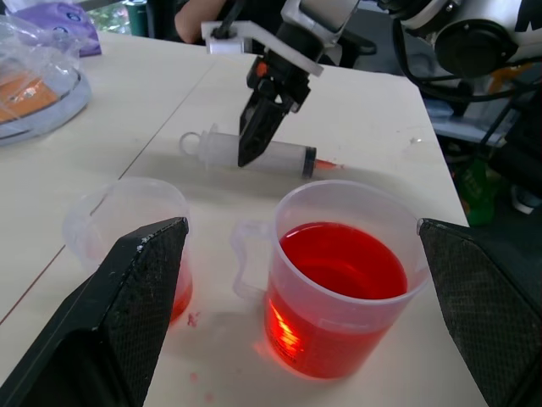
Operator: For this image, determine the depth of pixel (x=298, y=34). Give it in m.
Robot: About 0.282 m.
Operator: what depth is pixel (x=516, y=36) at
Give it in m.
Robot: 0.265 m, roughly.
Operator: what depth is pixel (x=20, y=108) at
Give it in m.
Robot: About 0.389 m from the camera.
